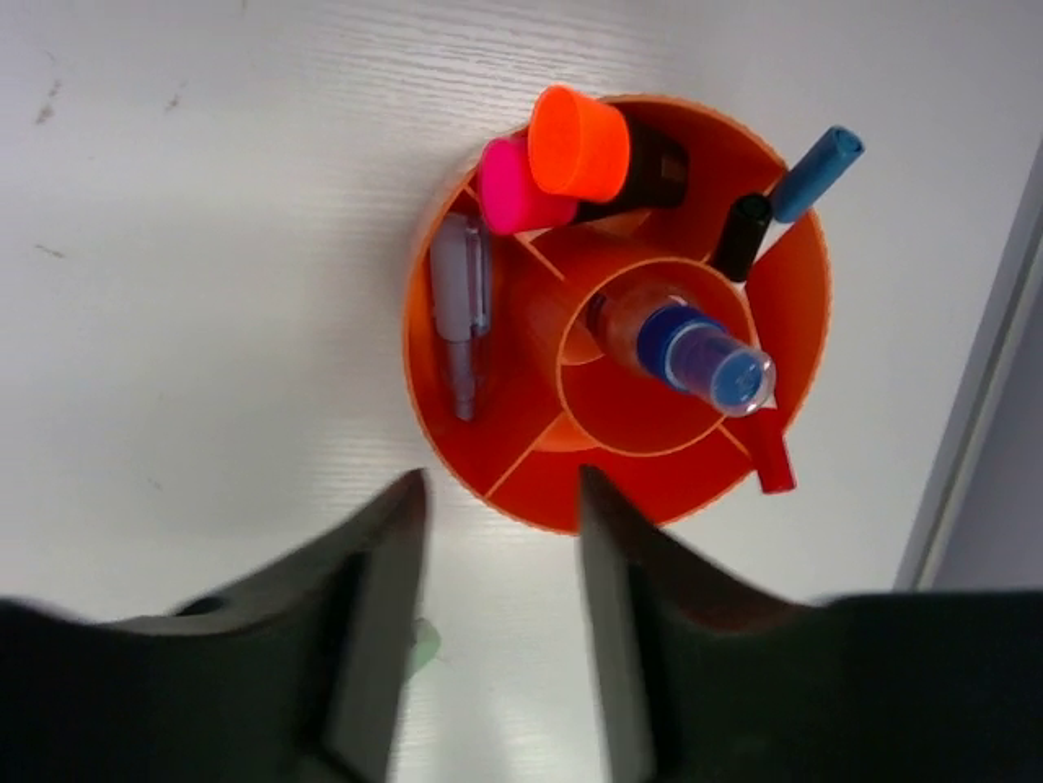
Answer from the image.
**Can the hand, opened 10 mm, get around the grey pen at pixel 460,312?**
no

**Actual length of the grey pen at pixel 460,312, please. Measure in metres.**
0.08 m

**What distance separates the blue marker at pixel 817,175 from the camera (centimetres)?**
20 cm

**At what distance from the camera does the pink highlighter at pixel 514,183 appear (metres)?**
0.18 m

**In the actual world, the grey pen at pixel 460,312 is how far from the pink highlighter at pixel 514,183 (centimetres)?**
8 cm

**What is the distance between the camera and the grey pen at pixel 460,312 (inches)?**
10 in

